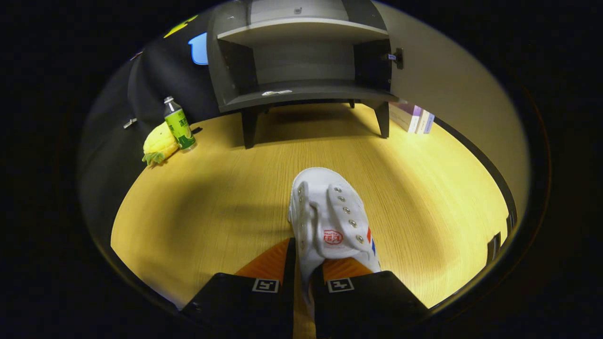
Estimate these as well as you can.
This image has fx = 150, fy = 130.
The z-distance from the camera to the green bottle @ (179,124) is 32 cm.
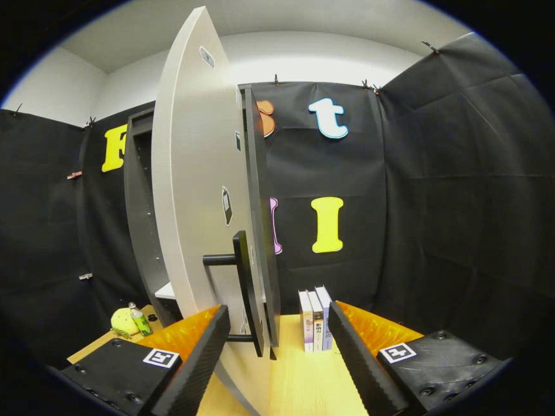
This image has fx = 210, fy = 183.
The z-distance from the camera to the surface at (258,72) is 96 cm.
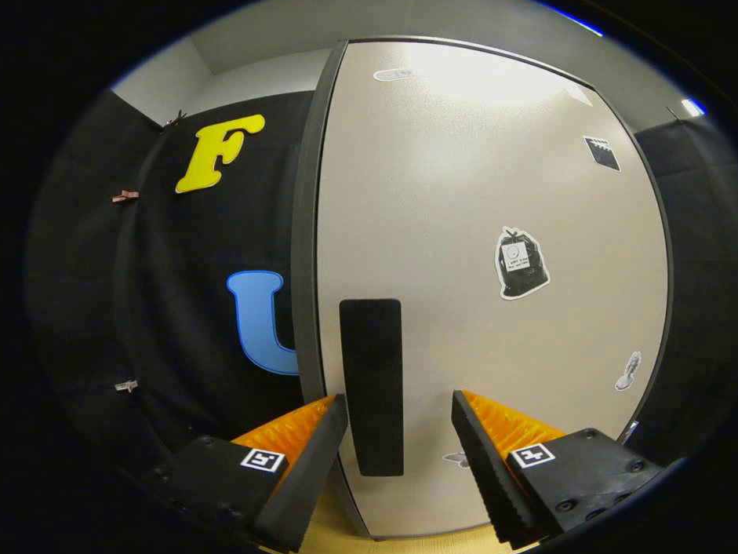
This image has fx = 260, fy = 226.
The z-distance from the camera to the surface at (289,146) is 62 cm.
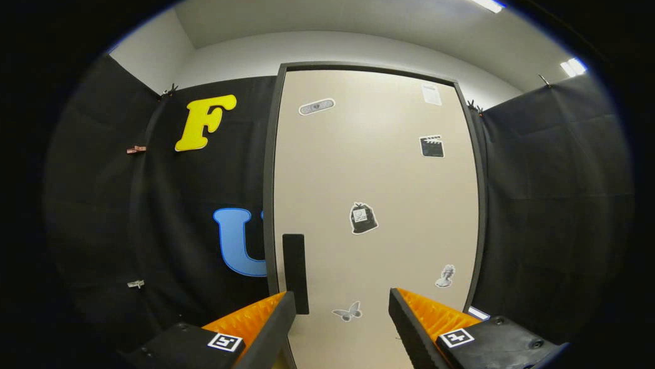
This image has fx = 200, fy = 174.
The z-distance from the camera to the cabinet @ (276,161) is 30 cm.
